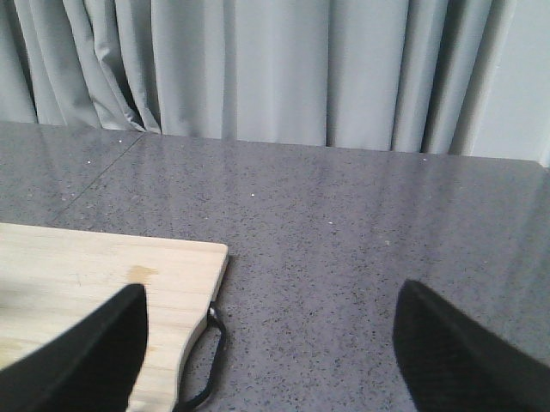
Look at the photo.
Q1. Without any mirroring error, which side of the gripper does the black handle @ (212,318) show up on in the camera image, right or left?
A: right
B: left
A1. B

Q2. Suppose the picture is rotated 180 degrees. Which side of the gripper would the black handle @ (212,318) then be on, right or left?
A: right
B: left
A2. A

